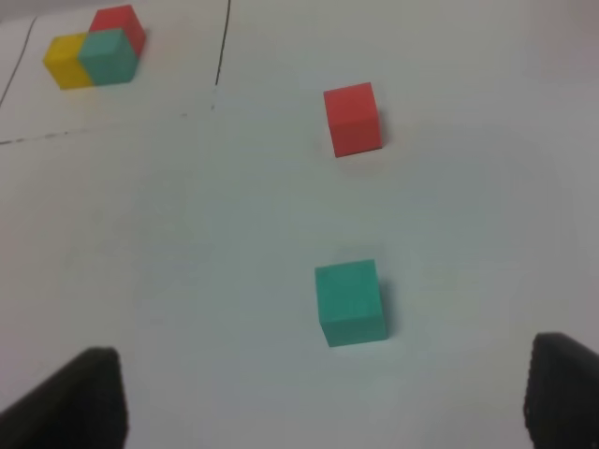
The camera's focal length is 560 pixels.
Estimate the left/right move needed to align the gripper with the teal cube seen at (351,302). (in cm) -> right 3.0
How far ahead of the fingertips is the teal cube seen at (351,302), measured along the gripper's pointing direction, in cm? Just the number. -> 20.5
